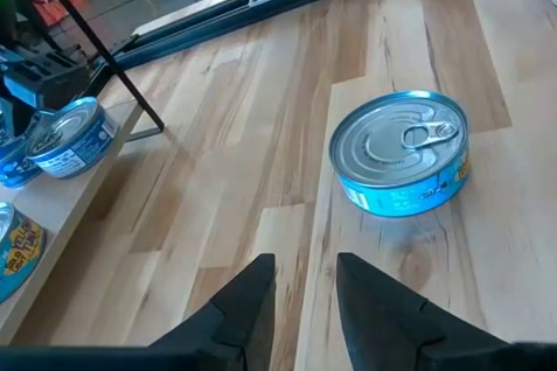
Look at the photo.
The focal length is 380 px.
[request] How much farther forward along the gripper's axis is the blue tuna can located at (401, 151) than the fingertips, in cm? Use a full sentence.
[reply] The forward offset of the blue tuna can located at (401, 151) from the gripper's fingertips along the gripper's pointing direction is 13.0 centimeters.
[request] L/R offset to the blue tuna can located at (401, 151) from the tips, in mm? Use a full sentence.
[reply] The lateral shift required before the jaws line up with the blue tuna can located at (401, 151) is 65 millimeters to the right.
